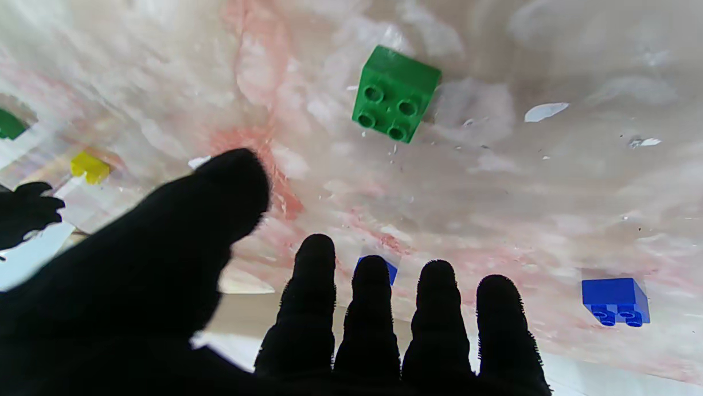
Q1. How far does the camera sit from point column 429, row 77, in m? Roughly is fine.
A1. 0.14 m

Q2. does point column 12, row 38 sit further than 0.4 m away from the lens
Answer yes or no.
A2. No

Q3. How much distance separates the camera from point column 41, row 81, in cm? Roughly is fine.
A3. 26 cm

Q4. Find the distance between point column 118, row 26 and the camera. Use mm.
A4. 184 mm

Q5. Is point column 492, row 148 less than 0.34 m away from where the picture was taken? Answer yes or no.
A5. Yes

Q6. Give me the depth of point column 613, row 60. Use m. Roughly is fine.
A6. 0.12 m

